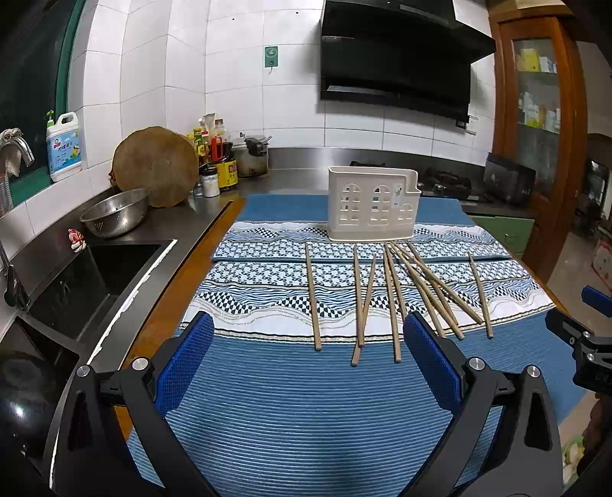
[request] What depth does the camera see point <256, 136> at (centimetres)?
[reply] Approx. 104.9 cm.
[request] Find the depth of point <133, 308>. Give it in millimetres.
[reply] Approx. 312 mm.
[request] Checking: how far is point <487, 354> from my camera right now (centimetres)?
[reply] Approx. 22.3 cm.
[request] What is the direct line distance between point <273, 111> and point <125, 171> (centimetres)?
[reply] Approx. 79.3 cm.
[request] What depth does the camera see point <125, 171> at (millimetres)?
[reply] Approx. 654 mm.
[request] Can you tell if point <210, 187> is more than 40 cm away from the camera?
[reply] Yep.
